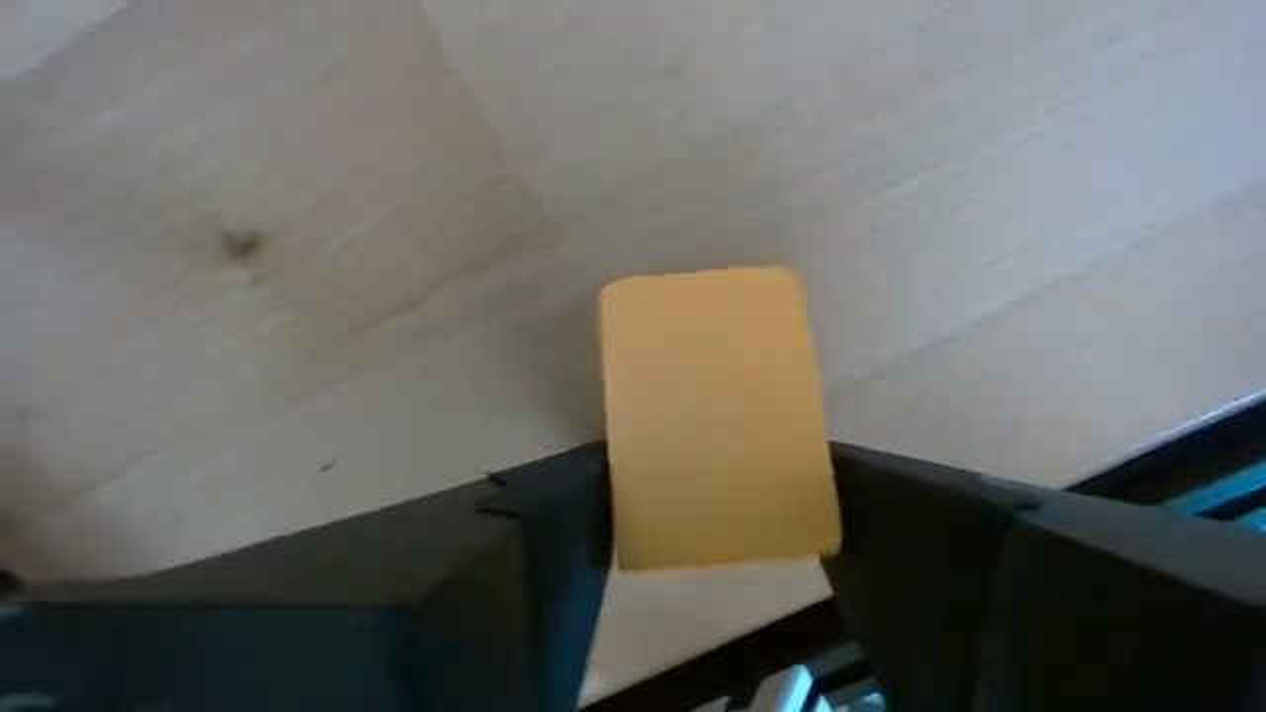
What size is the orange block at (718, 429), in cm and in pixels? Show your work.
Actual span ≈ 4.1 cm
Edges: (705, 272), (730, 563)
Span in the image = √((730 - 705)² + (563 - 272)²) = 292 px
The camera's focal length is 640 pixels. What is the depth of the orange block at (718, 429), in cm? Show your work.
Distance from the camera = focal length × actual span / span in the image = 640 × 4.1 / 292 = 9.0 cm
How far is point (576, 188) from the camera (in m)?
0.09
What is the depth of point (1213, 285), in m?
0.11
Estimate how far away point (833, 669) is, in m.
0.13
